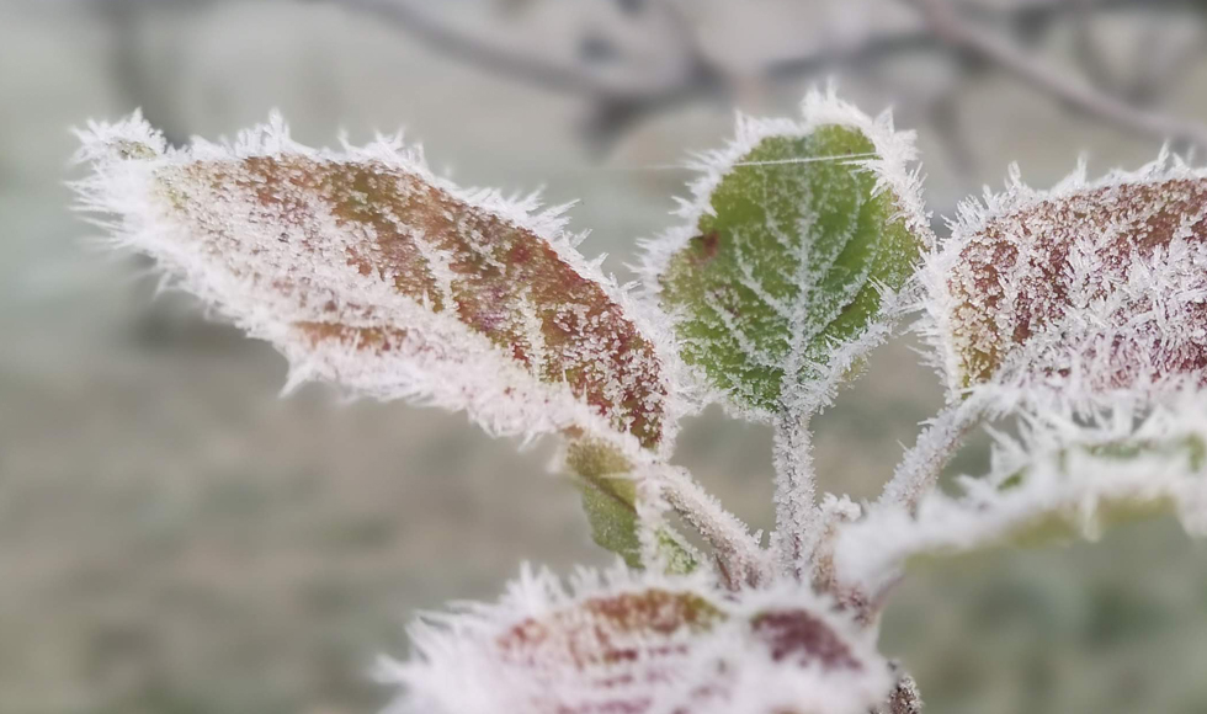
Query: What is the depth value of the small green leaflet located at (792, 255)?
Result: roughly 104 mm
